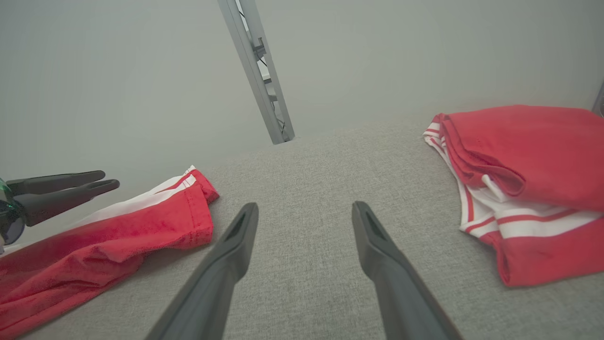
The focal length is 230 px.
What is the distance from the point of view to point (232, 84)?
0.582 metres

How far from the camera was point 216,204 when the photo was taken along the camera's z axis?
0.262 metres

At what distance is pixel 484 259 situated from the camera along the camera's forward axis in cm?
14.1

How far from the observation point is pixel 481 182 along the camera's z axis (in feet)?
0.558

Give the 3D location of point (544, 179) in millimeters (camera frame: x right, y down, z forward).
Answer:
(146, -6, 134)

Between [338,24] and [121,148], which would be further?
[121,148]

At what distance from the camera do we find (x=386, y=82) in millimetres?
602

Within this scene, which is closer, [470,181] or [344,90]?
[470,181]

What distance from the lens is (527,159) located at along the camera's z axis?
162 millimetres

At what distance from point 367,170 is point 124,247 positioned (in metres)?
0.228

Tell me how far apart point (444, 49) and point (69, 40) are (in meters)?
0.877

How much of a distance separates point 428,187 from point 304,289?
136 mm

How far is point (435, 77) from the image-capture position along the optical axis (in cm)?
59.6

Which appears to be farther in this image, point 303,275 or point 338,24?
point 338,24

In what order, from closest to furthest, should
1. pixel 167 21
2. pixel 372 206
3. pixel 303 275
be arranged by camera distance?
1. pixel 303 275
2. pixel 372 206
3. pixel 167 21

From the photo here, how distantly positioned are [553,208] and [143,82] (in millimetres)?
742

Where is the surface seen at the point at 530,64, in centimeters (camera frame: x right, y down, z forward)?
(59.7, -32.6, 57.8)

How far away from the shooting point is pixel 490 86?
611mm

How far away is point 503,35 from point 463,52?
0.100 meters

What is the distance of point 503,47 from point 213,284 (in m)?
0.814

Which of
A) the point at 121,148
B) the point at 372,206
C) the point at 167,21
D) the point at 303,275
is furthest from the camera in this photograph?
the point at 121,148

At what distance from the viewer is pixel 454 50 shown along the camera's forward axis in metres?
0.559

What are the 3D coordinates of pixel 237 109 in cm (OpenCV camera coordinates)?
(-17.2, -21.2, 61.6)
